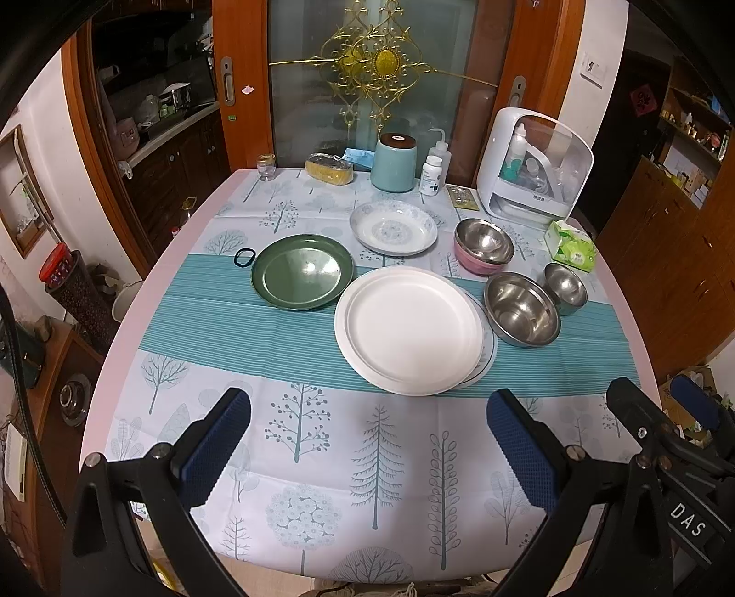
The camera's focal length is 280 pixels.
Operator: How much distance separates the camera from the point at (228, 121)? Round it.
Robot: 25 inches.
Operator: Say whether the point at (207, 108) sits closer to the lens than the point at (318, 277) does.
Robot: No.
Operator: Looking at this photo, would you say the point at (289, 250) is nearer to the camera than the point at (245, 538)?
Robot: No.
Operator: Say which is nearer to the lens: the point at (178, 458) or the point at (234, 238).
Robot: The point at (178, 458).
